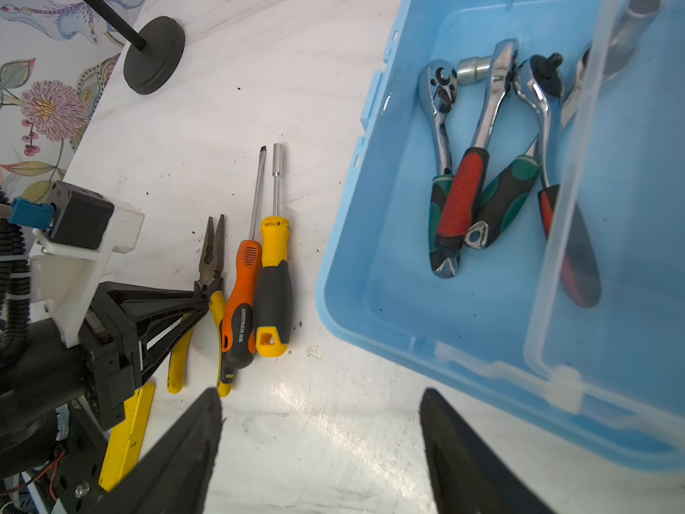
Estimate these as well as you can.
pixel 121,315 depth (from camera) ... 194 millimetres
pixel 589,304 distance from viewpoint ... 172 millimetres
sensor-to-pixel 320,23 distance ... 297 millimetres
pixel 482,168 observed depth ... 185 millimetres
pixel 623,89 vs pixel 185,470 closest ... pixel 185,470
